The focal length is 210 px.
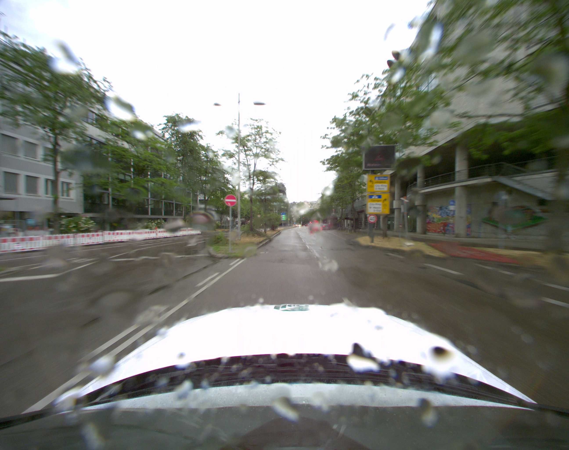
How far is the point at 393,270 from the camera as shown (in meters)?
7.09

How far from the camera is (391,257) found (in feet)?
31.4

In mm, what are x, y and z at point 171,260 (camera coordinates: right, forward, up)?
(-5474, 9959, -1703)

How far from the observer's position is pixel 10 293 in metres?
5.18

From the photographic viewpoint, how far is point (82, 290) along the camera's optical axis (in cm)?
538

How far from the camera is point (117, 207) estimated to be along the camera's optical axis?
29943mm

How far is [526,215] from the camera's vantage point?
15671mm

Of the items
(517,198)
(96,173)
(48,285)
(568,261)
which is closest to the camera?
(48,285)

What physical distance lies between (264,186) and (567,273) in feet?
88.6

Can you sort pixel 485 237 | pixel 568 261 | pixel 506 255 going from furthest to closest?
pixel 485 237 → pixel 506 255 → pixel 568 261

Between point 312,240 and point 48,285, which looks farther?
point 312,240

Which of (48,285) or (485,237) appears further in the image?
(485,237)

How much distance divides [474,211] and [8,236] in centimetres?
3415

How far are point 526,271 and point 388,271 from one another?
4222 millimetres

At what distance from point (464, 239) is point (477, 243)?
344 centimetres

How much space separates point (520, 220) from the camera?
15945 millimetres

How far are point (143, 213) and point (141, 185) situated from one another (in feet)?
46.5

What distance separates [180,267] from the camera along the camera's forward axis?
8.18m

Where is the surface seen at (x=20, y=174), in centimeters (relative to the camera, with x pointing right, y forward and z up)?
(-2376, 1891, 434)

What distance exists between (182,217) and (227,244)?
36484 millimetres

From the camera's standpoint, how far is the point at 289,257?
401 inches

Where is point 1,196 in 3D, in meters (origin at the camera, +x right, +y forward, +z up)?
(-23.77, 17.63, 2.22)

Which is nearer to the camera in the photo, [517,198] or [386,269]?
[386,269]
